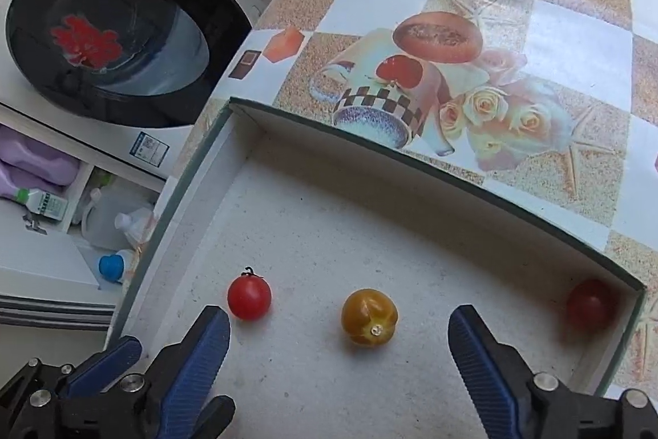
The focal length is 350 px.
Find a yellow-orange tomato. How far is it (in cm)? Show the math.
Position in the image: (370, 313)
Edge pixels: (362, 344), (376, 289)
Size in pixels = sqrt((376 - 362)^2 + (344 - 289)^2) = 57 px
Real size ≈ 2.3 cm
Distance = focal length * real size / size in pixels = 350 * 2.3 / 57 = 14.1 cm
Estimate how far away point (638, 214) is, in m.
0.12
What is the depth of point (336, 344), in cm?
15.3
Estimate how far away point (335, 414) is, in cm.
14.4
